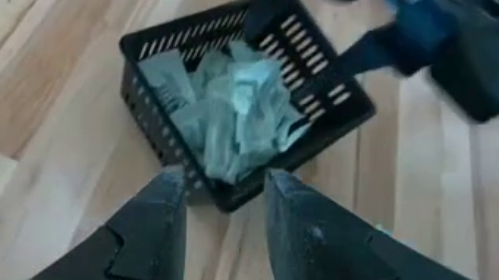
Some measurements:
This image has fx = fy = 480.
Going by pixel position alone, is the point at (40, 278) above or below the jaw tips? below
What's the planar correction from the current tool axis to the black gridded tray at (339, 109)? right by 87 millimetres, down by 48 millimetres
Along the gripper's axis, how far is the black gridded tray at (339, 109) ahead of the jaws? about 192 millimetres
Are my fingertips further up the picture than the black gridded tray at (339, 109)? no
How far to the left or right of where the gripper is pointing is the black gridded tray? right by 87 millimetres
